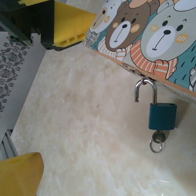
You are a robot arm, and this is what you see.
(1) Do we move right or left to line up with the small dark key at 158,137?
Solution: To line up with the small dark key at 158,137, the gripper must shift right.
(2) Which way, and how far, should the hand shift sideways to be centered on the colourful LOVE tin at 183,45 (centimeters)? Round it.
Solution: For the fingers to line up with the colourful LOVE tin at 183,45, the hand should shift 4 cm to the right.
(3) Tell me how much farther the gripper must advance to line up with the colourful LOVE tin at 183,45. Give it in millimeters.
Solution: The remaining forward travel before the fingers are even with the colourful LOVE tin at 183,45 is 28 mm.
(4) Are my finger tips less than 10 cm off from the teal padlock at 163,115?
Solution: Yes
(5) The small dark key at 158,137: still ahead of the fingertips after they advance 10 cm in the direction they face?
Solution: No
